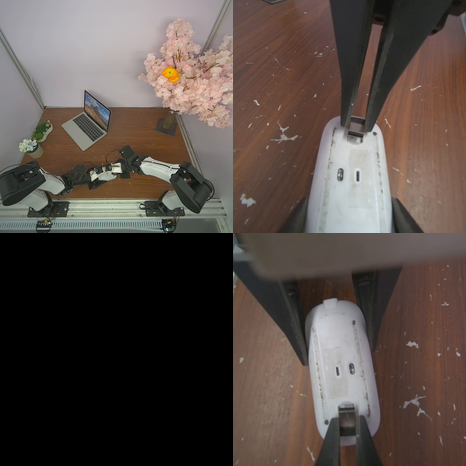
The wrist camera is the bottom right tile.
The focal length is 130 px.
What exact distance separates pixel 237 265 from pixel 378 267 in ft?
0.25

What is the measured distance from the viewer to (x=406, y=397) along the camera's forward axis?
0.442ft

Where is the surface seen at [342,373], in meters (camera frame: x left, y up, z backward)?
(0.006, -0.017, -0.099)

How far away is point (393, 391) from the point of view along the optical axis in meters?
0.13

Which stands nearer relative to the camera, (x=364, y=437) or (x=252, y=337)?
(x=364, y=437)

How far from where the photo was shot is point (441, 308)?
0.16 m

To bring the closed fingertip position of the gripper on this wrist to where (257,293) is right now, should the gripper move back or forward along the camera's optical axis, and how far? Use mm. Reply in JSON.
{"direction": "back", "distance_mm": 24}

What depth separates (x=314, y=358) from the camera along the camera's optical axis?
10.2 cm

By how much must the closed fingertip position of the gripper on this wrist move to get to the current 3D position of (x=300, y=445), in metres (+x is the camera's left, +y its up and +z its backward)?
(0.039, -0.028, -0.018)

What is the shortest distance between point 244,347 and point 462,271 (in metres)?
0.28

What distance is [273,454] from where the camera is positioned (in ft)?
0.35

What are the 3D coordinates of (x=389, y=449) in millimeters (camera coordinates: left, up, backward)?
(-37, -87, -123)

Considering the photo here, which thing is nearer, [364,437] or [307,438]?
[364,437]

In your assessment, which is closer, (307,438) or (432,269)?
(307,438)

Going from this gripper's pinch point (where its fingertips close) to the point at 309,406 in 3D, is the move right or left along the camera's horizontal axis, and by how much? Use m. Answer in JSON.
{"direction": "left", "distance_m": 0.032}

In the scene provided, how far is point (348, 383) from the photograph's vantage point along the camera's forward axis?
9.8 cm

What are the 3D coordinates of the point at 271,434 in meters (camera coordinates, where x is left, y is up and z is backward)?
(0.068, -0.069, -0.110)

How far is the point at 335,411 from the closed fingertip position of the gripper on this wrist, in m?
0.01

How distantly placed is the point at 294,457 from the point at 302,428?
0.02 meters

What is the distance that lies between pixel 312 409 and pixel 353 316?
3.42 inches

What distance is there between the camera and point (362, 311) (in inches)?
4.69

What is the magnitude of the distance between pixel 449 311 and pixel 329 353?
154 millimetres

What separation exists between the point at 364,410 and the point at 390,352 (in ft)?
0.23

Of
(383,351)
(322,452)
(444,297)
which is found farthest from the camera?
(444,297)

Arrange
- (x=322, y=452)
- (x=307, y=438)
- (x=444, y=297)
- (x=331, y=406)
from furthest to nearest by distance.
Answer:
(x=444, y=297) → (x=307, y=438) → (x=331, y=406) → (x=322, y=452)

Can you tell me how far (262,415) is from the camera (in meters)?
0.11

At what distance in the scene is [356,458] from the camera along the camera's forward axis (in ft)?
0.27
